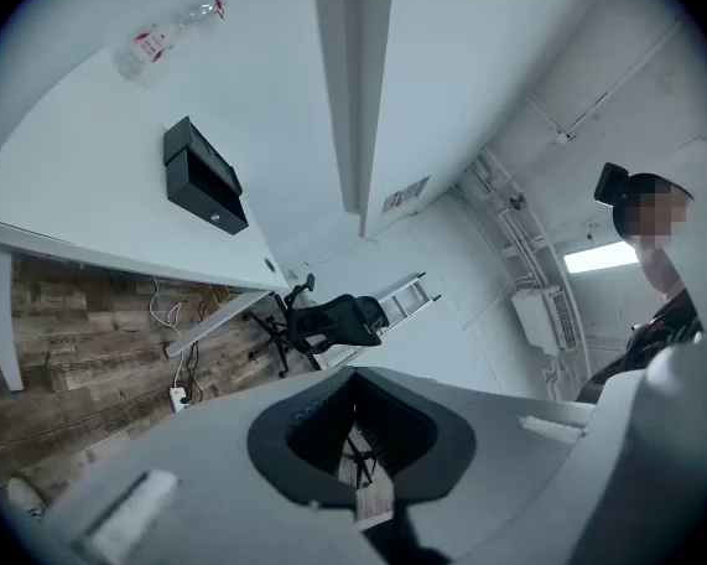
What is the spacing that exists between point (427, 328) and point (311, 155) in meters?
2.226

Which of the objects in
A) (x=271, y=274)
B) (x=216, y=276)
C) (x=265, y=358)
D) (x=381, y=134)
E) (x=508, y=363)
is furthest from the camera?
(x=508, y=363)

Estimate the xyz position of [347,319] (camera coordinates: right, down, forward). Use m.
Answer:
(-0.041, 0.246, 1.243)

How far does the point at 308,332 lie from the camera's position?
128.9 centimetres

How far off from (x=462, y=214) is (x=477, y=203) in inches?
12.18

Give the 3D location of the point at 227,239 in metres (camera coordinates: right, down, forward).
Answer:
(-0.322, -0.109, 0.418)

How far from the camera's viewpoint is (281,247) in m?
1.645

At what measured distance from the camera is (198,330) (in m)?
0.662

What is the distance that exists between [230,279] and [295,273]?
1.893m

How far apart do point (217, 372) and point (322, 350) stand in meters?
0.746

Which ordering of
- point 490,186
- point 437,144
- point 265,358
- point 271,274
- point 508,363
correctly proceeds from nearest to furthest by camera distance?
point 271,274
point 437,144
point 265,358
point 490,186
point 508,363

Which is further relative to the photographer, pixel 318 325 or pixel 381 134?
pixel 318 325

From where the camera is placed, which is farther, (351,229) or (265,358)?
(351,229)

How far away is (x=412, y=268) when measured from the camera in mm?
2405

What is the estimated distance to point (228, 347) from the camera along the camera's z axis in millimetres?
1159

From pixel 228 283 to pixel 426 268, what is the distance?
240.5cm

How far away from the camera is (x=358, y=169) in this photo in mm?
1202

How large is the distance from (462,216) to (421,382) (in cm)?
308.0

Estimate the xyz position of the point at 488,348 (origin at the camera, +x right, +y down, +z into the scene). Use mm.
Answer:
(1921, 951, 2277)

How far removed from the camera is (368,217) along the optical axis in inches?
69.50

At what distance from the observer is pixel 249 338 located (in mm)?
1450

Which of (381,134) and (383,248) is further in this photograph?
(383,248)

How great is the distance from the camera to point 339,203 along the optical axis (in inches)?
60.57
